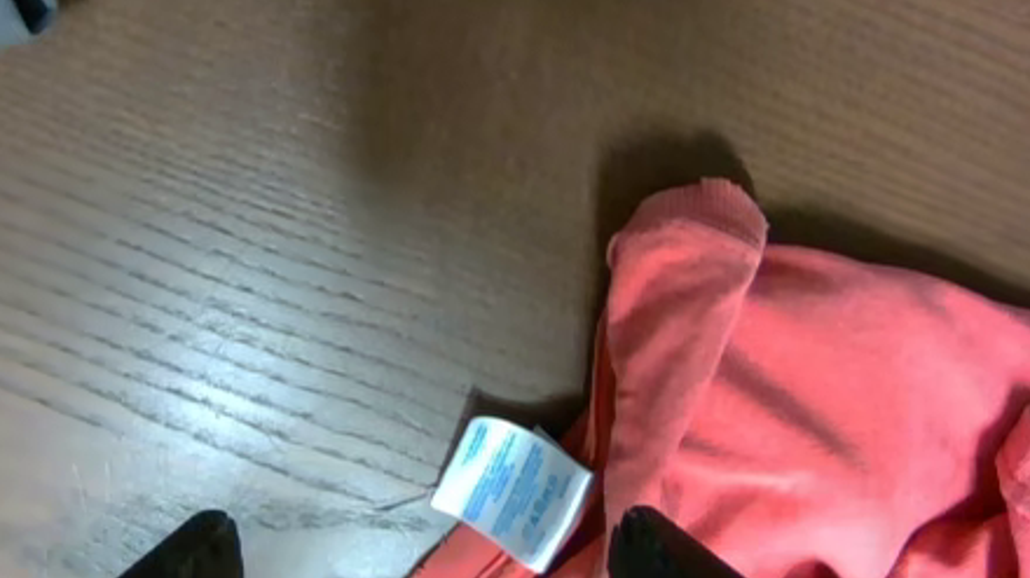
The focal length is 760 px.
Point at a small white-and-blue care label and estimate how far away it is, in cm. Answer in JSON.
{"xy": [509, 490], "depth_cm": 20.1}
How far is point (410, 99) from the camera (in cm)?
18.4
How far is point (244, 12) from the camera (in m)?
0.177
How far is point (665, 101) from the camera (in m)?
0.189
